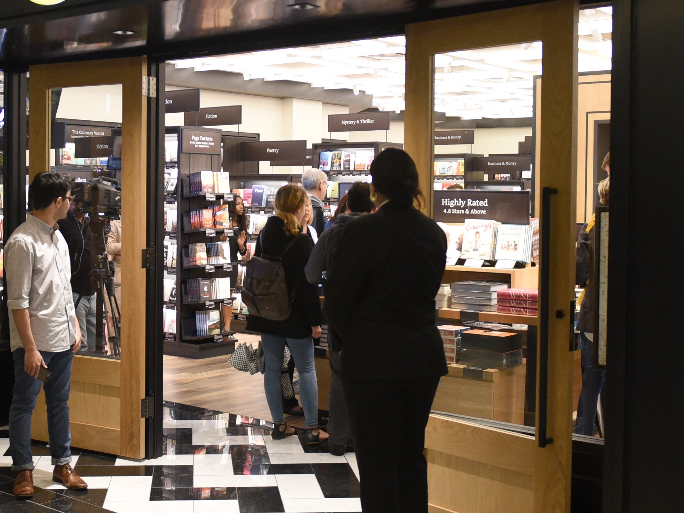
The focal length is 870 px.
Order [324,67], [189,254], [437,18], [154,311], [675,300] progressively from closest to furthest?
[675,300], [437,18], [154,311], [189,254], [324,67]

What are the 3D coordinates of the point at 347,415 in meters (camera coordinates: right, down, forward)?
(0.02, 0.84, 4.68)

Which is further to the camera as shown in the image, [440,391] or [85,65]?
[85,65]

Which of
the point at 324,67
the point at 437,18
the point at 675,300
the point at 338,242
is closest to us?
the point at 675,300

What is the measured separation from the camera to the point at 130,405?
476 centimetres

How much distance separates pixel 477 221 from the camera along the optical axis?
3.82 m

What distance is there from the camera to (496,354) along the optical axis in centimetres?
371

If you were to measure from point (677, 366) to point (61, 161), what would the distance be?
3721 millimetres

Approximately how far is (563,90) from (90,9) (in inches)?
82.7

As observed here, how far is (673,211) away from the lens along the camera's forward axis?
256 centimetres

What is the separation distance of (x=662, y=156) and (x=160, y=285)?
2935 mm

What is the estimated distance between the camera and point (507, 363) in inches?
145

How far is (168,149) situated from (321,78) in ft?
18.9

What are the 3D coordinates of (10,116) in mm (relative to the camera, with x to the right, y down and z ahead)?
(-2152, -911, 5475)

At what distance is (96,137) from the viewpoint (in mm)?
5093

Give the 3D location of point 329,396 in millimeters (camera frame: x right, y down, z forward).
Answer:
(-79, 828, 5198)

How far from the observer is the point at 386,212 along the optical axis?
10.2 ft

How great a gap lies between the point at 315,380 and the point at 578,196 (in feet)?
10.3

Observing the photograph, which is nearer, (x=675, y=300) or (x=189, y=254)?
(x=675, y=300)

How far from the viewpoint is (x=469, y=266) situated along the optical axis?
385cm

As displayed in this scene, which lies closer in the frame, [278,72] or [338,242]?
[338,242]

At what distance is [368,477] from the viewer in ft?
10.2

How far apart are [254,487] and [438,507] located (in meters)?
1.10
